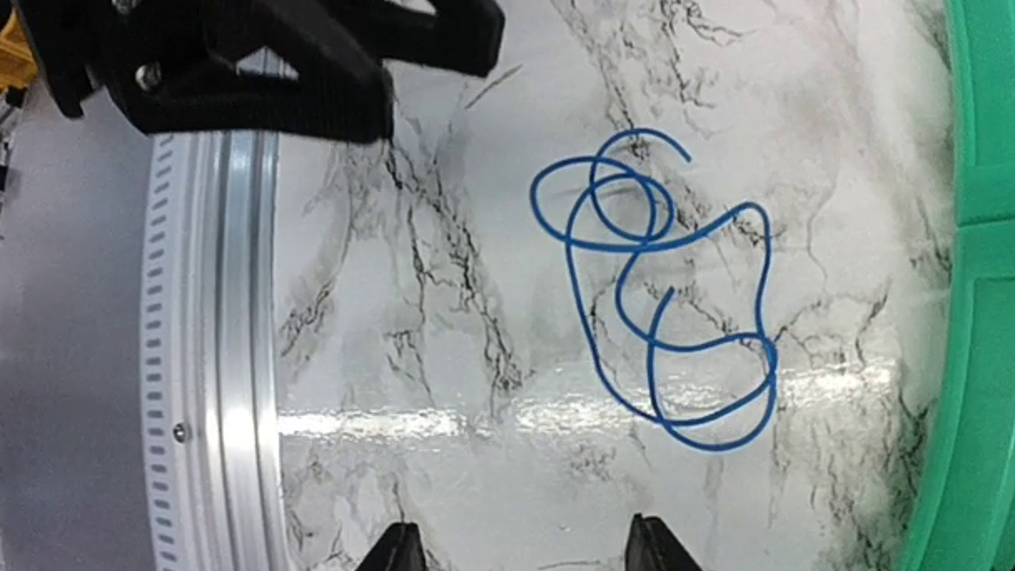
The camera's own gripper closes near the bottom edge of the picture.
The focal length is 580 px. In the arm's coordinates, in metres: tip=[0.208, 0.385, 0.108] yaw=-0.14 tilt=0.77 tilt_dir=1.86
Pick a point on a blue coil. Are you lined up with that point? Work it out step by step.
Blue coil: at (655, 241)
Going straight down, the gripper lands at: (630, 474)
Error right in the image ≈ 0.012 m
Error up in the image ≈ 0.078 m
Image right, in the arm's axes = (cos(yaw), sin(yaw)) = (cos(-0.14), sin(-0.14)) = (0.990, -0.140)
Image up, in the arm's axes = (-sin(yaw), cos(yaw)) = (0.140, 0.990)
Move = error right · image right + error up · image up = 0.012 · (0.990, -0.140) + 0.078 · (0.140, 0.990) = (0.023, 0.076) m
Goal = tip + move = (0.208, 0.385) + (0.023, 0.076) = (0.231, 0.461) m
Distance to move = √(0.023² + 0.076²) = 0.079 m
Lined up (within 0.02 m)? 0.079 ≥ 0.02, so no
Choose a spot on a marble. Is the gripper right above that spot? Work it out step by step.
Marble: at (747, 10)
Going straight down, the gripper lands at: (630, 474)
Error right in the image ≈ 0.057 m
Error up in the image ≈ 0.165 m
Image right, in the arm's axes = (cos(yaw), sin(yaw)) = (cos(-0.14), sin(-0.14)) = (0.990, -0.140)
Image up, in the arm's axes = (-sin(yaw), cos(yaw)) = (0.140, 0.990)
Move = error right · image right + error up · image up = 0.057 · (0.990, -0.140) + 0.165 · (0.140, 0.990) = (0.080, 0.155) m
Goal = tip + move = (0.208, 0.385) + (0.080, 0.155) = (0.288, 0.540) m
Distance to move = √(0.080² + 0.155²) = 0.174 m
Lined up (within 0.02 m)? 0.174 ≥ 0.02, so no
